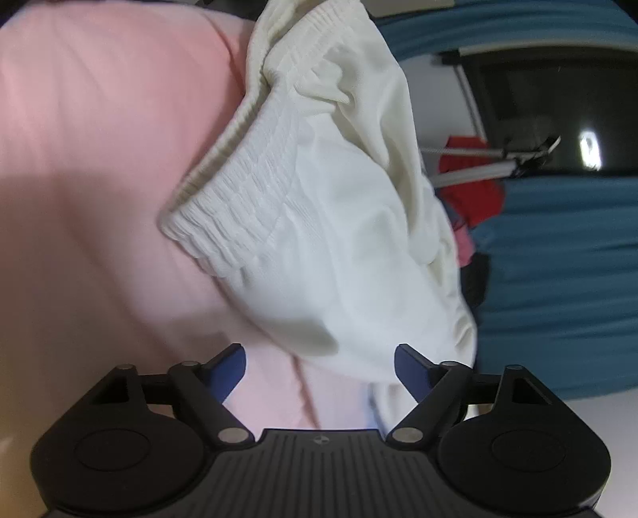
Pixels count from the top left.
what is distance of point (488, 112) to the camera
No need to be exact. Seen from the camera, point (488, 112) lies at a depth of 1.3m.
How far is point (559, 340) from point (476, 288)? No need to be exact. The estimated distance from point (476, 288) to point (559, 340) is 0.8m.
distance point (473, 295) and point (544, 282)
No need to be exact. Point (473, 295) and point (544, 282) are 0.5m apart.
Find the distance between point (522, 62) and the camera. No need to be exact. Measured from the camera, point (522, 62) is 1.0m away.
